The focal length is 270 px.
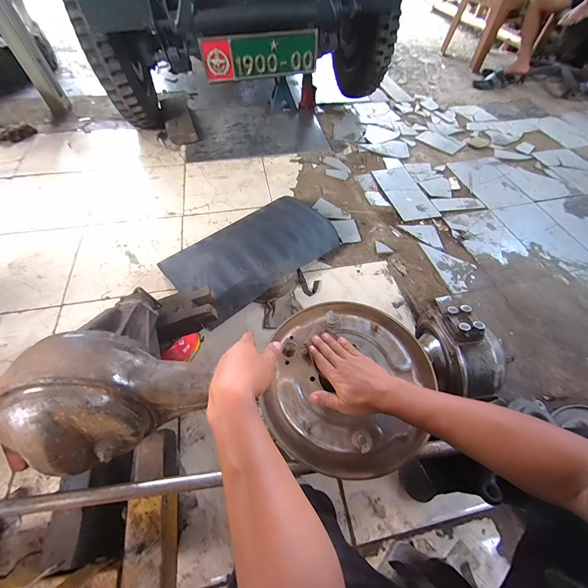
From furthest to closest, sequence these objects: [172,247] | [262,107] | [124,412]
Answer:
[262,107], [172,247], [124,412]

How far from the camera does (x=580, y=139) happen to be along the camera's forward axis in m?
1.60

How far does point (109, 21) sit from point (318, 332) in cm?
149.7

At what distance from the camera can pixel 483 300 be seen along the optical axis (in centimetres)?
98.1

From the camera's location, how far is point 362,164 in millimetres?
1456

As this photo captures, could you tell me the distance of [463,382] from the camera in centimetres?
48.5

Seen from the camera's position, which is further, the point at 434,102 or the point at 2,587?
the point at 434,102

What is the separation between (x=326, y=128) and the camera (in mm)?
1611

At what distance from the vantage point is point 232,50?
41.40 inches

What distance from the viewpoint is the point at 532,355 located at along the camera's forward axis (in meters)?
0.87

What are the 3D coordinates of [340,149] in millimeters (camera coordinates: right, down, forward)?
(253, -795, 1508)

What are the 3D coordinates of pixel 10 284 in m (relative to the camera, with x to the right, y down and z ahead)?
(-1.017, -0.033, 0.982)

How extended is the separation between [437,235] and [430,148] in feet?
2.35

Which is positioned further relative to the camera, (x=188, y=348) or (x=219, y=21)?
(x=219, y=21)

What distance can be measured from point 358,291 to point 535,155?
1400mm

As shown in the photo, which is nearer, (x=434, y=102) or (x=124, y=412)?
(x=124, y=412)

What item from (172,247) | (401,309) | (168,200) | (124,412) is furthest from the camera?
(168,200)

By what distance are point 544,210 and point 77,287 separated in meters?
1.99

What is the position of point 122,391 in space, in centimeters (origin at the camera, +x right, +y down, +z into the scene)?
(-28.0, 15.9, 44.8)

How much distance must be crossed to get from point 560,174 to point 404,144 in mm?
790

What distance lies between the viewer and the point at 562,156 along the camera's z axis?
150.3cm

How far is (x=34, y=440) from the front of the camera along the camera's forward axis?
0.39 m

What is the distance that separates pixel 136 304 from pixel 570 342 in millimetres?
1295
